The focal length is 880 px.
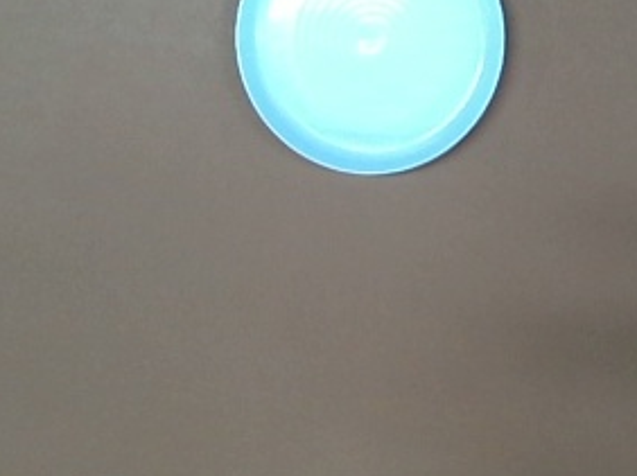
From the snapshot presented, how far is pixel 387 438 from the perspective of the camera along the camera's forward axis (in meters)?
0.663

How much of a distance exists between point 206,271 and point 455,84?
0.229 m

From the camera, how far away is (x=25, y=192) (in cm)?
67.8

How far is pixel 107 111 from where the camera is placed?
2.152 feet

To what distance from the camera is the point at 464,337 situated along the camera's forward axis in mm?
639

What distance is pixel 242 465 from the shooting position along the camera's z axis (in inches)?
27.06

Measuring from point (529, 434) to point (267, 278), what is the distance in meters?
0.226

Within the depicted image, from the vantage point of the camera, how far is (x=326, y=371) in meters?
0.662

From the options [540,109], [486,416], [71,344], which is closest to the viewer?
[540,109]

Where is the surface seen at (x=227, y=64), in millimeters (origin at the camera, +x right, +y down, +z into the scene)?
(-63, -124, 634)

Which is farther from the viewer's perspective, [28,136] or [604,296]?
[28,136]

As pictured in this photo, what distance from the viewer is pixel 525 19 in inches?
23.25

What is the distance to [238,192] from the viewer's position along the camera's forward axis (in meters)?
0.649

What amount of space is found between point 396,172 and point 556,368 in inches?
7.34

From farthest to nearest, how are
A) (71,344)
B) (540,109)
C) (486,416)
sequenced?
1. (71,344)
2. (486,416)
3. (540,109)

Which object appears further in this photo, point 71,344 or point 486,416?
point 71,344

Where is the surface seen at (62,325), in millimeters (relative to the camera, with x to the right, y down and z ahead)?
(-190, 66, 692)

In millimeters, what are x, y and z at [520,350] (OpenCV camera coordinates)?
(149, 83, 633)

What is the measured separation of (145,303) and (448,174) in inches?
9.66

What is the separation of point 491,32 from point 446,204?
4.93 inches

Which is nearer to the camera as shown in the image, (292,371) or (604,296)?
(604,296)

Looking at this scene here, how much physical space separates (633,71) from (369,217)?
21.4 cm

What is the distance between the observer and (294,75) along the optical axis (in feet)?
2.030
